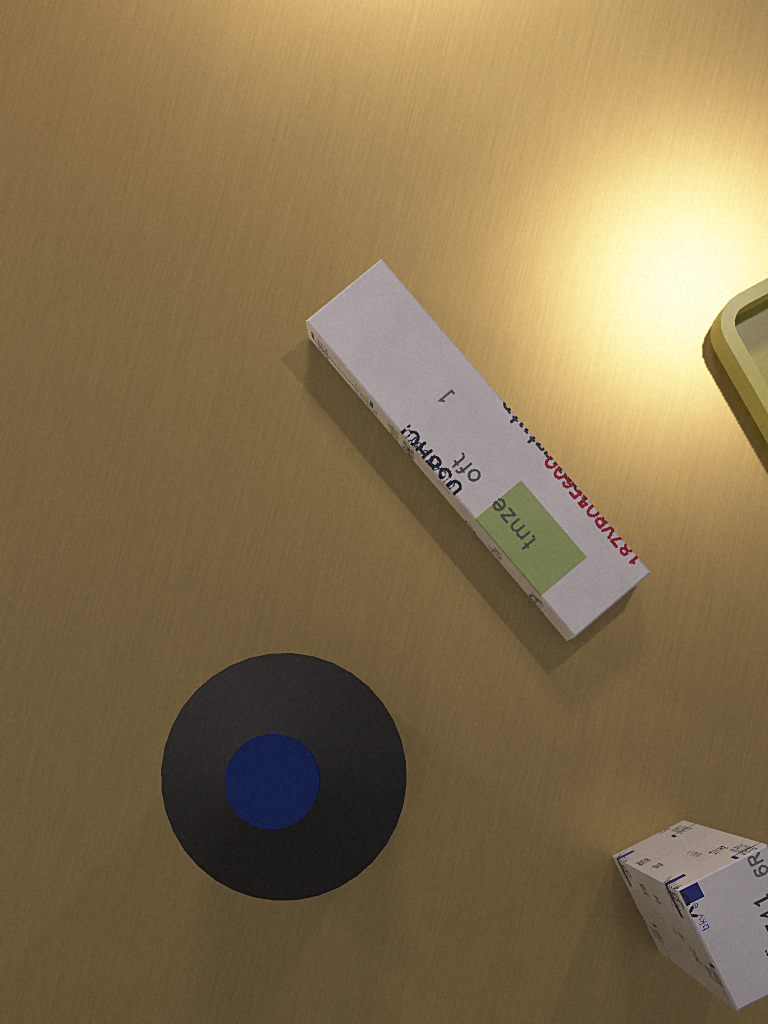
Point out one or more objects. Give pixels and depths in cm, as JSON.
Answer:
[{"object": "box", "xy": [705, 906], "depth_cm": 72.0}]

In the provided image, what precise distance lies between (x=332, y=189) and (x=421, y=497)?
0.159 metres

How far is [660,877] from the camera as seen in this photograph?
2.534 feet

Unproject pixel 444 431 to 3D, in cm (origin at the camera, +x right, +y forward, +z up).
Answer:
(2.8, 90.2, 3.7)

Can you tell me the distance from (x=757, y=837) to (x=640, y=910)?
67mm

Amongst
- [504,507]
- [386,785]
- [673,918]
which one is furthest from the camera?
[504,507]

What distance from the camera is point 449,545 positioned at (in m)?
0.936

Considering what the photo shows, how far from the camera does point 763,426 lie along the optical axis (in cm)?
93.4

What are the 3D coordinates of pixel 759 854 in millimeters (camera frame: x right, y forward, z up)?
(140, 723, -128)

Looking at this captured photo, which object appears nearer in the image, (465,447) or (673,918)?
(673,918)

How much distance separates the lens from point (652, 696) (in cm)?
92.8

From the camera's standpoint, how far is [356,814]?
664mm

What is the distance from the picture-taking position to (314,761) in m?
0.616

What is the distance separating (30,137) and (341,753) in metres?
0.435

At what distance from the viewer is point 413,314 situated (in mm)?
908

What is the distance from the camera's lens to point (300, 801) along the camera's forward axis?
0.614 metres

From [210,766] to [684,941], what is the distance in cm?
23.6

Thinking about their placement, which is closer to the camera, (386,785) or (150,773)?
(386,785)
